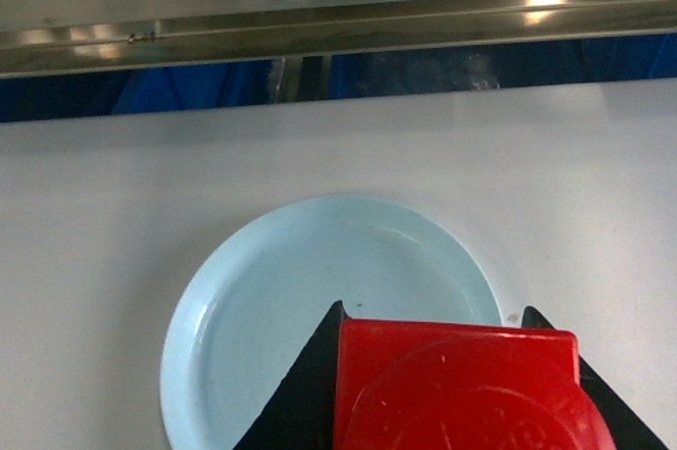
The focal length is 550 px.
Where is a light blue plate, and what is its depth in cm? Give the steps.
Pixel: (279, 310)
Opposite edges: (160, 388), (449, 233)
Apparent span = sqrt((449 - 160)**2 + (388 - 233)**2) = 328 px
Actual span ~ 18.0 cm
Distance from the camera = focal length * actual span / apparent span = 550 * 18.0 / 328 = 30.2 cm
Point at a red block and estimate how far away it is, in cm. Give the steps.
Pixel: (460, 426)
Opposite edges: (335, 416), (601, 416)
Apparent span = 601 - 335 = 266 px
Actual span ~ 3.2 cm
Distance from the camera = focal length * actual span / apparent span = 550 * 3.2 / 266 = 6.6 cm
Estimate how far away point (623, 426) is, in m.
0.067
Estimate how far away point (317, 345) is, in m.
0.078
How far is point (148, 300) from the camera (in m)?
0.334
